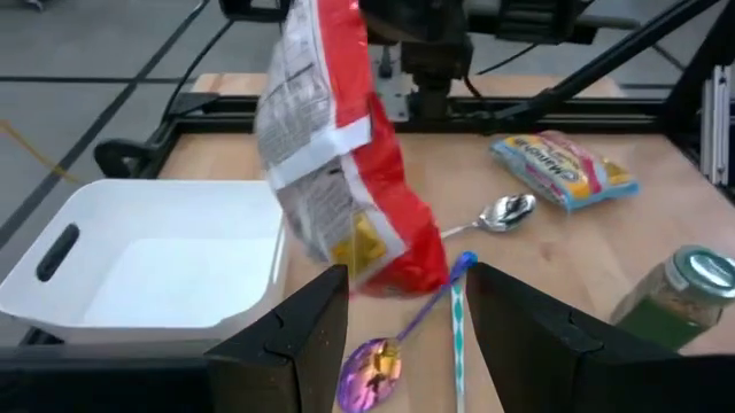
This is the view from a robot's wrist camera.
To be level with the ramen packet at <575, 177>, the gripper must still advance 30.9 cm.
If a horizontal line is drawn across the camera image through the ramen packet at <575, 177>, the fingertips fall below it.
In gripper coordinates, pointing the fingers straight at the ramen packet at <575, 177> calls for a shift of 22.0 cm right and 5.2 cm down.
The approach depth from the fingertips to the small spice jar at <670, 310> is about 13.4 cm.
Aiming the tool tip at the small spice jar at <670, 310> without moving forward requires 21.0 cm right and 10.7 cm down.
